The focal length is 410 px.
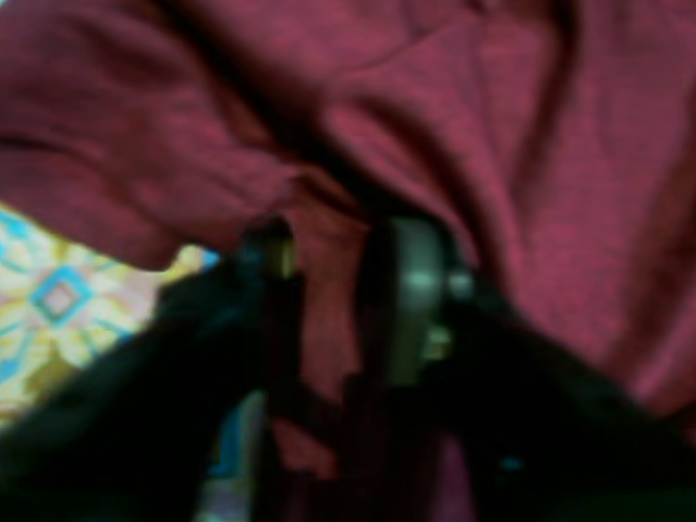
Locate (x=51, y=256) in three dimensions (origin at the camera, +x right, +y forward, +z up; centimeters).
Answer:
(-8.2, 11.3, 0.1)

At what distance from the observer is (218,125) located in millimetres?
113

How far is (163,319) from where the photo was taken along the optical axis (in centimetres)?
7.5

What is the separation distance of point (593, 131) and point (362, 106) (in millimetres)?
72

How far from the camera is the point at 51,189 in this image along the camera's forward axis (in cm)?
10.7

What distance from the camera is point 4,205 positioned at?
0.11 metres

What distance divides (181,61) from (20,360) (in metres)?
0.09

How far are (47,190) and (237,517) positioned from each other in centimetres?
9.7

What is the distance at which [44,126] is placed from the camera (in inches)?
4.28

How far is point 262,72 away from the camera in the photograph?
11.0cm

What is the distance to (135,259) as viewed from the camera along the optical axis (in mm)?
107

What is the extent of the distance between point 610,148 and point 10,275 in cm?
17.7

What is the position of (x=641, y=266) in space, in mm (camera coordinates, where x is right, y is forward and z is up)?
(86, 120, -2)

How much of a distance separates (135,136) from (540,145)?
0.376 feet

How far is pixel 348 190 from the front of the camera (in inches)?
4.45

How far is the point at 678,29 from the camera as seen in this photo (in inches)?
5.13

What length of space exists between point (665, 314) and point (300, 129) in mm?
115

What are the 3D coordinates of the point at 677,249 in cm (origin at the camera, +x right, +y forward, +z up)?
(9.7, 12.1, 0.3)
